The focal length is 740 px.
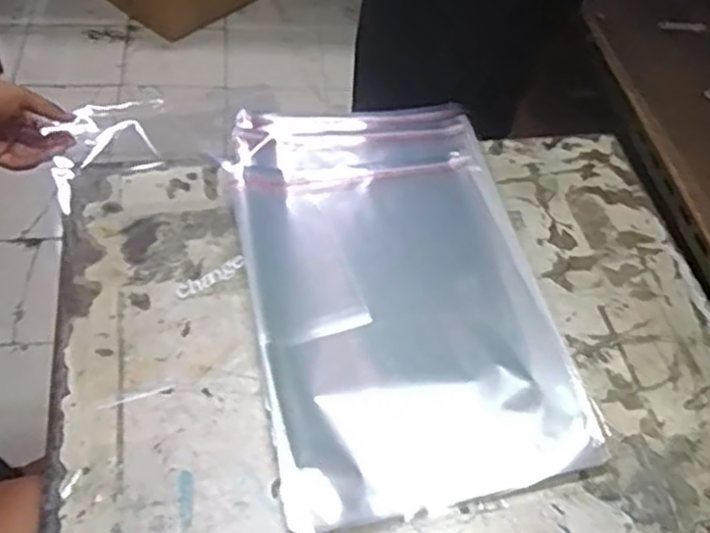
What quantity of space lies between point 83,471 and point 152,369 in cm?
11.6

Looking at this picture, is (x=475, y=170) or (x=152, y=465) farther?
(x=475, y=170)

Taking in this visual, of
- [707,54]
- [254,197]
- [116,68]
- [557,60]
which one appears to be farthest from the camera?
[116,68]

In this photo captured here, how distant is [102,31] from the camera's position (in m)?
2.300

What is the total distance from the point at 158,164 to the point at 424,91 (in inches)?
15.40

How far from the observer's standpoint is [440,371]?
29.09 inches

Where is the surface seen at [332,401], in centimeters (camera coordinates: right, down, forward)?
(-2.1, 13.0, 71.5)

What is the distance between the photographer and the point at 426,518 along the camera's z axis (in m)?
0.657

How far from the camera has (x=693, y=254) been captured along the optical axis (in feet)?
2.842

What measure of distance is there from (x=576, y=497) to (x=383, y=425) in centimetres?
19.3

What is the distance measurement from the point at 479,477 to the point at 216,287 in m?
0.333

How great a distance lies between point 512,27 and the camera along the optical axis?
98.5 cm

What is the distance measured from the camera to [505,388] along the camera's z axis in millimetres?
721

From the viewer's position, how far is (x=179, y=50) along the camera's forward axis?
227.2cm

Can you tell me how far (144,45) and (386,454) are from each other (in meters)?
1.942

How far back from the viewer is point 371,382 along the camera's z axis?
731 millimetres

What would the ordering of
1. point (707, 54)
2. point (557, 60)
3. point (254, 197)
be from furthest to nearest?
point (557, 60)
point (707, 54)
point (254, 197)

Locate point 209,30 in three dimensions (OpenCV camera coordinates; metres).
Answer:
(-0.460, -0.749, 2.374)

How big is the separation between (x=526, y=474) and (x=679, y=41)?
29.61 inches

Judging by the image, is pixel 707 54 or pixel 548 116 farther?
pixel 548 116

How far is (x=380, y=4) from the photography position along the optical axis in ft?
3.549

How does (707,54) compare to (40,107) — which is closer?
(40,107)

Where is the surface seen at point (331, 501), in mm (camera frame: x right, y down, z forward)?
(-20, 208, 654)
